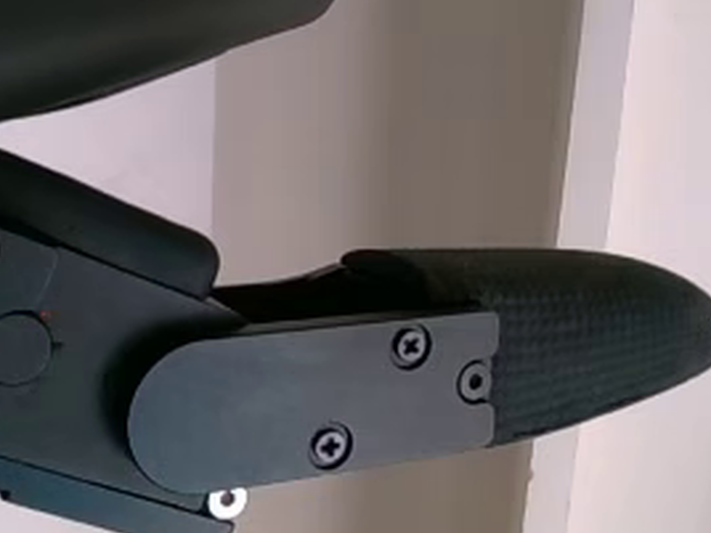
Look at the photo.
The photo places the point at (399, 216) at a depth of 0.592 m.
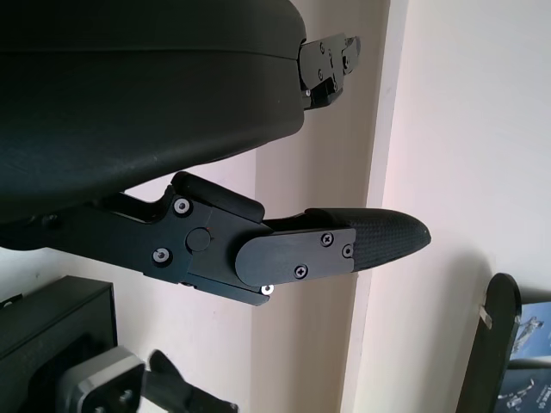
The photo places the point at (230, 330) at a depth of 0.517 m.
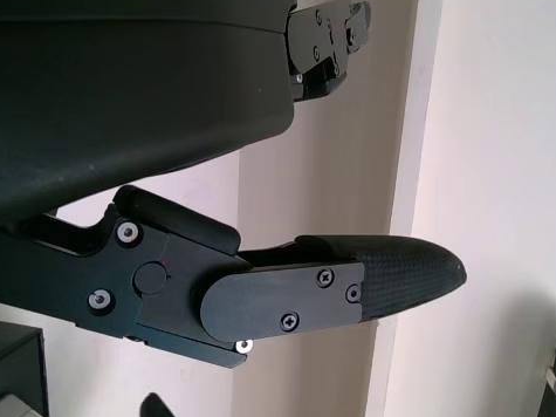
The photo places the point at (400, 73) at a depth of 0.532 m.
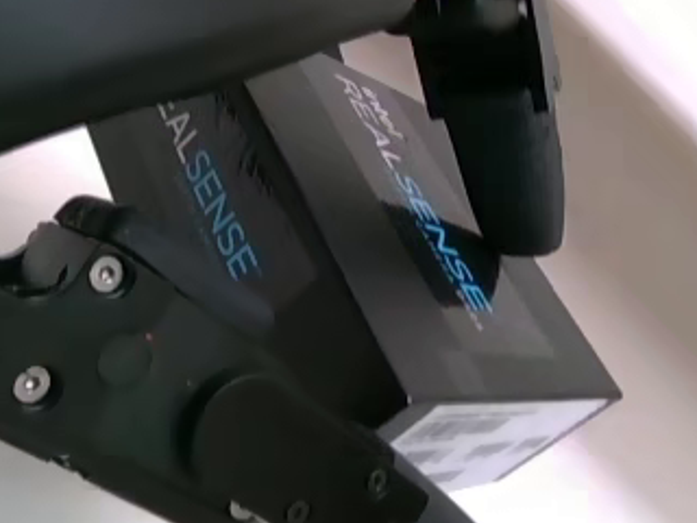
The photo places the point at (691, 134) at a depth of 0.509 m.
